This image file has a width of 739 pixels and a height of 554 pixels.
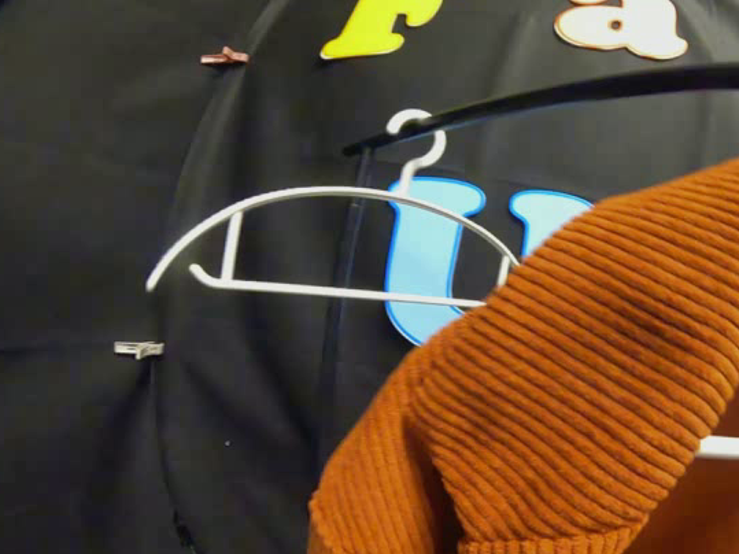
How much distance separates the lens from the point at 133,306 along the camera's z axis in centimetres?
86.2

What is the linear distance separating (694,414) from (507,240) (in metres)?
0.588

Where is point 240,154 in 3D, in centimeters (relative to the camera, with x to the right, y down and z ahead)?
(-30.0, -30.7, 91.7)

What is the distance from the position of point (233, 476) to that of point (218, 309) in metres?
0.419

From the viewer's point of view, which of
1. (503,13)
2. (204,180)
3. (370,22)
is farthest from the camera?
(204,180)

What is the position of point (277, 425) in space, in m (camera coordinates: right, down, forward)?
(-0.203, 0.328, 0.837)

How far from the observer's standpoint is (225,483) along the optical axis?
2.894ft

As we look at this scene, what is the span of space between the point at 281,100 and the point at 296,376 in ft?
2.112

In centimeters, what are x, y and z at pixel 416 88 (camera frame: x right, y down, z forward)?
(5.8, -38.7, 72.8)

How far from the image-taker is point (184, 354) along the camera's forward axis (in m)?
0.907

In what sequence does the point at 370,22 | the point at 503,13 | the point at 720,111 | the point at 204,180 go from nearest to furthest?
the point at 720,111 < the point at 503,13 < the point at 370,22 < the point at 204,180

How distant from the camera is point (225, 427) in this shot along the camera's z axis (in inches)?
34.68

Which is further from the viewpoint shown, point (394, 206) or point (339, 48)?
point (339, 48)

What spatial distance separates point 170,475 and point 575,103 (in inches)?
44.16

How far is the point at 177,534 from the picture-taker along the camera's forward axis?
35.25 inches

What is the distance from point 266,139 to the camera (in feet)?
2.898

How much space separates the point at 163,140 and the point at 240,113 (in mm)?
190

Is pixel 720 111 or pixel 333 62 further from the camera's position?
pixel 333 62

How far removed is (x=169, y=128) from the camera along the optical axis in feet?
2.910

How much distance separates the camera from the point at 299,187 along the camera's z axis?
824 millimetres

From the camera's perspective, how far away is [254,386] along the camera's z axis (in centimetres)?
85.8

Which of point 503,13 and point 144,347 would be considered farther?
point 144,347

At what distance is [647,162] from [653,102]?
128 mm
